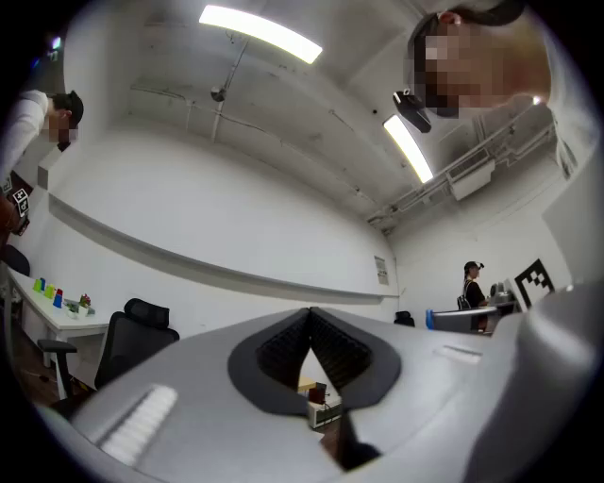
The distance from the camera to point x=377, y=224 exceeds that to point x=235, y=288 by 1.91 metres.
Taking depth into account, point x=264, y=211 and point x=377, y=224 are 2.66 metres apart.
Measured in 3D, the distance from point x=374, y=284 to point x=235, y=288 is 2.07 metres.
